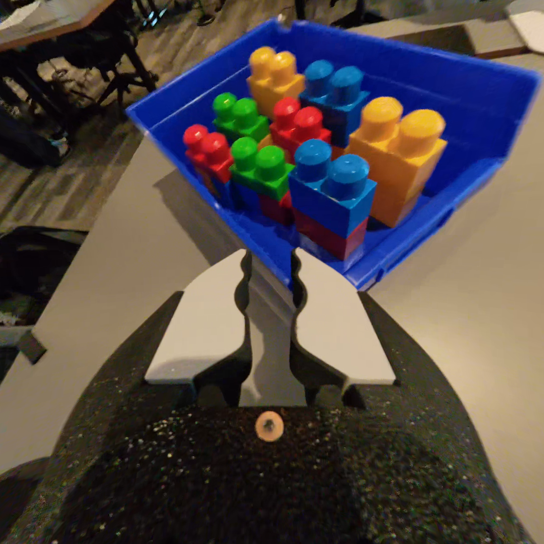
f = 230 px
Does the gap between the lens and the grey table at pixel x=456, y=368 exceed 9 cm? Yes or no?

yes

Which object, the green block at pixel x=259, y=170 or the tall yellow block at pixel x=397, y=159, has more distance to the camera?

the green block

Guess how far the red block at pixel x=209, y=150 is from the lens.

21.5 cm

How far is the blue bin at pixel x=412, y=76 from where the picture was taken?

19.3 cm

